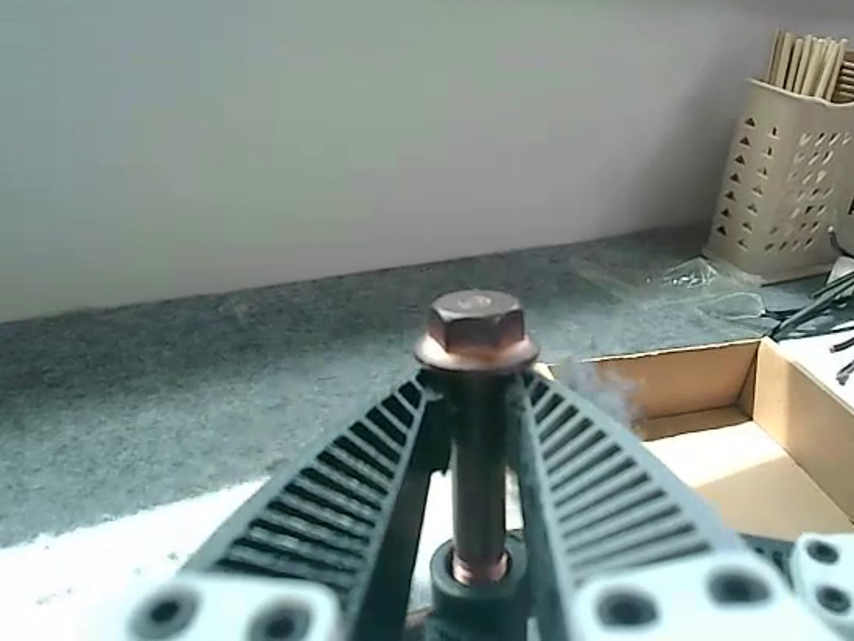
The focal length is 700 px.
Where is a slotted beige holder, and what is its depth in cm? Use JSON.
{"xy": [811, 162], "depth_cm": 55.7}
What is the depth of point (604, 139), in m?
0.588
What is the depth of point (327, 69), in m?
0.448
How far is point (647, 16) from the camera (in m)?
0.550
